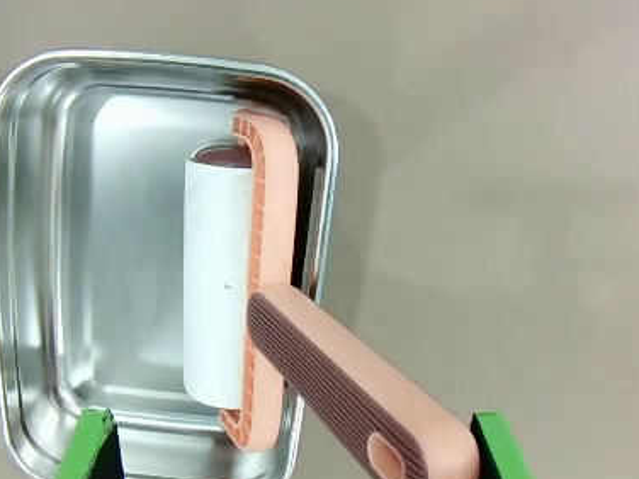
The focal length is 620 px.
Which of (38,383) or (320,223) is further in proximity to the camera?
(38,383)

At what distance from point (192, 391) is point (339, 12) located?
0.172 metres

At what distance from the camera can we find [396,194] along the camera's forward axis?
27.5 cm

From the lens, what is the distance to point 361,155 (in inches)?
10.63

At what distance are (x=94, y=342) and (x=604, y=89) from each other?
0.899 ft

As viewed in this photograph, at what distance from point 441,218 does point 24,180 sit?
0.603 ft

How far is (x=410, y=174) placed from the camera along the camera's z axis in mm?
273

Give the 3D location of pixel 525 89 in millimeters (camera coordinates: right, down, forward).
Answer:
(94, -69, 267)

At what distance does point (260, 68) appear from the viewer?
205 millimetres

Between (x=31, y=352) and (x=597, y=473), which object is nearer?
(x=31, y=352)

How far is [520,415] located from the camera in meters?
0.310

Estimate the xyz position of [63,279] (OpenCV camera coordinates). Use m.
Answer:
(-0.119, 0.018, 0.270)

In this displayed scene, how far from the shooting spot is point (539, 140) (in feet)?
0.896

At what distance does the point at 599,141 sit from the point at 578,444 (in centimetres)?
17.0

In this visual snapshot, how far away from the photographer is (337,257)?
0.281 meters

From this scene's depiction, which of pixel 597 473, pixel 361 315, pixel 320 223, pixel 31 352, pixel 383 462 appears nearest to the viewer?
pixel 383 462

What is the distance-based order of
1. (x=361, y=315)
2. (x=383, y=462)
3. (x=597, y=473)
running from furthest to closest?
(x=597, y=473)
(x=361, y=315)
(x=383, y=462)

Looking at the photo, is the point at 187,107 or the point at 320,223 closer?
the point at 320,223

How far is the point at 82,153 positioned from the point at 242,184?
0.285ft

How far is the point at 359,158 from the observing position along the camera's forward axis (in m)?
0.270

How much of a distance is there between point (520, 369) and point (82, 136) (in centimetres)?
24.2

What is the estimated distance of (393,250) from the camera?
0.282 m

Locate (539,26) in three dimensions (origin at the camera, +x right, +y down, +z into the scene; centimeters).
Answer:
(10.1, -9.8, 26.0)
